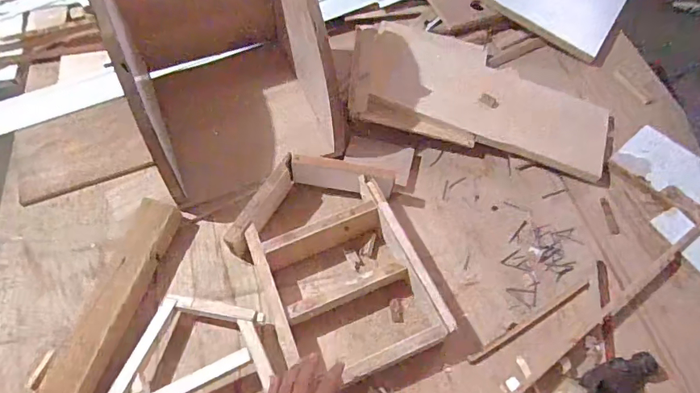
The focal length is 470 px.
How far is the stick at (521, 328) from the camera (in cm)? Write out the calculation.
Edge pixels: (468, 361), (589, 282)
Actual span ≈ 21.0 cm
Span in pixels = √((589 − 468)² + (361 − 282)²) = 145 px
Depth = focal length × actual span ÷ span in pixels = 470 × 21.0 ÷ 145 = 68.1 cm
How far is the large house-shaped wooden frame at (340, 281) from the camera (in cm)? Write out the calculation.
Edge pixels: (284, 155), (386, 367)
Actual span ≈ 35.3 cm
Span in pixels = √((386 − 284)² + (367 − 155)²) = 235 px
Depth = focal length × actual span ÷ span in pixels = 470 × 35.3 ÷ 235 = 70.6 cm
